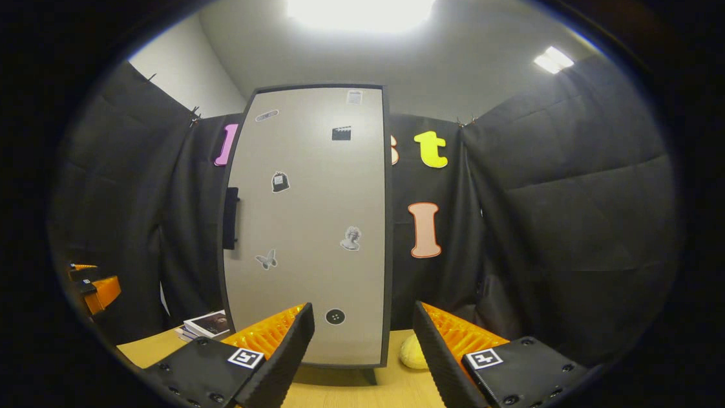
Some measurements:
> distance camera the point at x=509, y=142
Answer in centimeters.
78.5
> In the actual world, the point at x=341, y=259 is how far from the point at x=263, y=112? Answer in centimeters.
48.2
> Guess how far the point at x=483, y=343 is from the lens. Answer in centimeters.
7.3
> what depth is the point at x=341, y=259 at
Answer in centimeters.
40.0
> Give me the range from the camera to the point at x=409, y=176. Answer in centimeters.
111.0
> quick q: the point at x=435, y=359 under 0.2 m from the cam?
yes
